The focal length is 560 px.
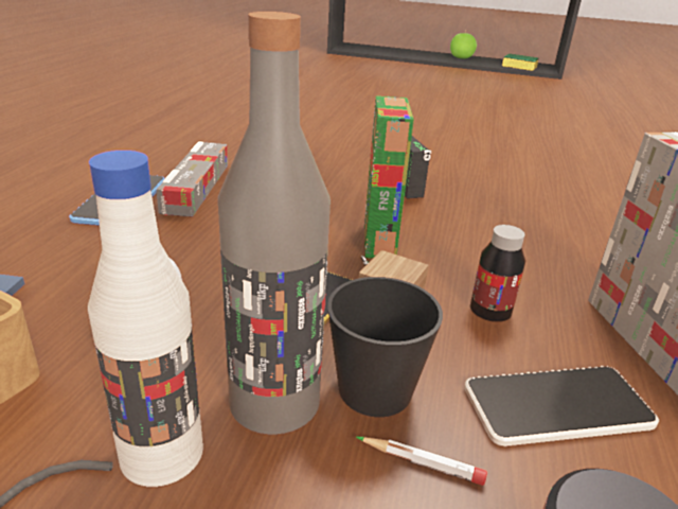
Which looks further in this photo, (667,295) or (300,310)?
(667,295)

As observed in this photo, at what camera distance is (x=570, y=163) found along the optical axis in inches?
40.20

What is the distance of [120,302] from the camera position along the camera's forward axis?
324 millimetres

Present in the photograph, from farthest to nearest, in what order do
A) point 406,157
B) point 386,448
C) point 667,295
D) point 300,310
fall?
point 406,157 → point 667,295 → point 386,448 → point 300,310

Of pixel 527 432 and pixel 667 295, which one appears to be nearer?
pixel 527 432

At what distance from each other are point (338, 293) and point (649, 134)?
0.335m

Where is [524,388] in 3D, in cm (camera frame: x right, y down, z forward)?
(16.3, 11.7, 49.2)

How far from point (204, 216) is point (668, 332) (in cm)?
55.4

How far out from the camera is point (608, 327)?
1.944 ft

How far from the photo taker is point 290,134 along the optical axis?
13.67 inches

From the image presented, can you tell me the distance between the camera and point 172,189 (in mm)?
741

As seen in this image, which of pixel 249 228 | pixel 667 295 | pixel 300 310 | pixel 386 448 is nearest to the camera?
pixel 249 228

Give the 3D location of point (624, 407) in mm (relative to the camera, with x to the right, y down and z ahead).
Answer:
(243, 130, 479)

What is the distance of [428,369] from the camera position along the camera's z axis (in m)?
0.519

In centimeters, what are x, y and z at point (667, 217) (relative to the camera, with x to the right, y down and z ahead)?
(29.9, -3.3, 51.1)

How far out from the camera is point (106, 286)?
325 millimetres

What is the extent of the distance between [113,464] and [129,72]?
1233 millimetres

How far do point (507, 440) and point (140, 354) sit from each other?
286 mm

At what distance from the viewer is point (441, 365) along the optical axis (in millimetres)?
525

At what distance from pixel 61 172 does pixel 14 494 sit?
0.594m

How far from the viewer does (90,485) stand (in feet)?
1.295

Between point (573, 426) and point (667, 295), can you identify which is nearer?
point (573, 426)

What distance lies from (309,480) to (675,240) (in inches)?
14.93
